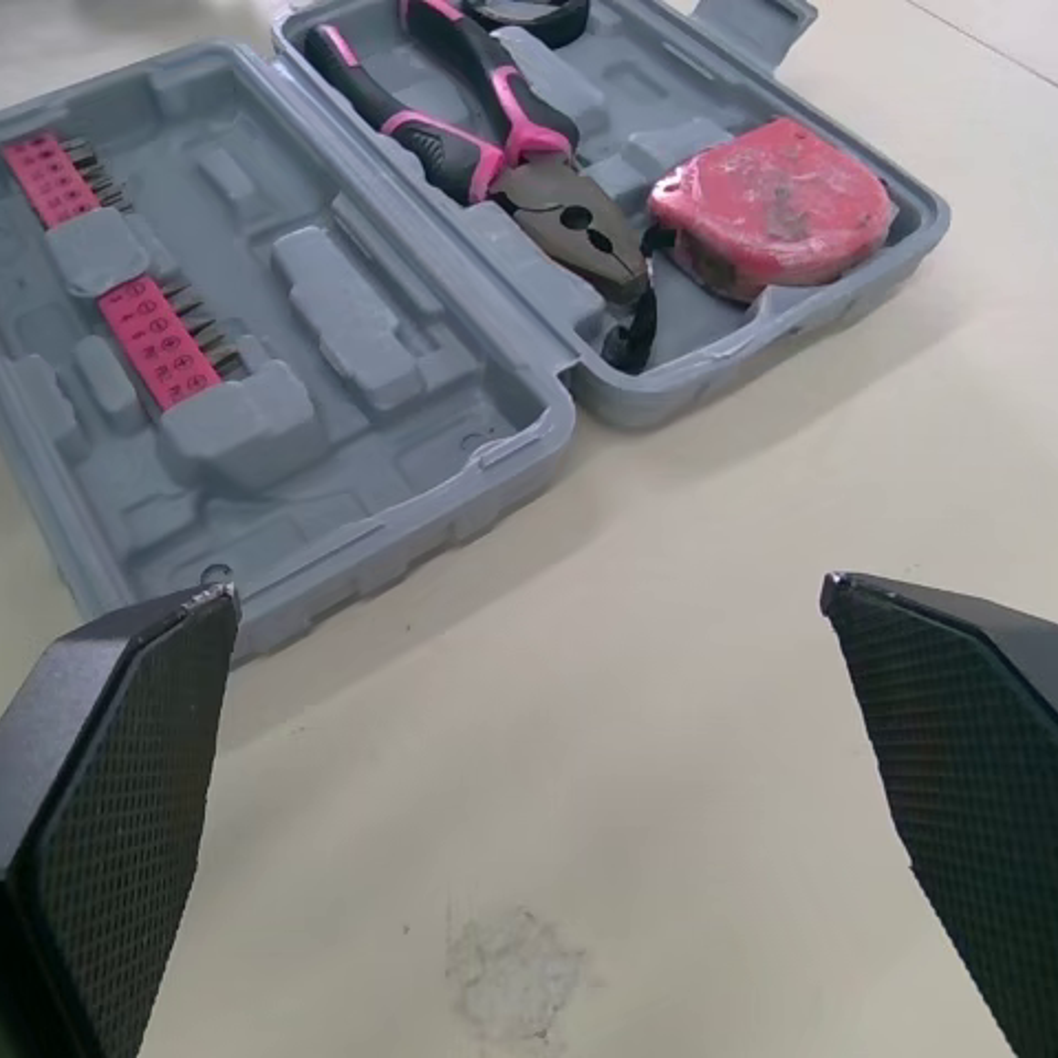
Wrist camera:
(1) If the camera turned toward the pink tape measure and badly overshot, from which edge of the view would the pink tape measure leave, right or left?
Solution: Left
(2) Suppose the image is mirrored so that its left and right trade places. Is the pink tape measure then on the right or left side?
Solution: Left
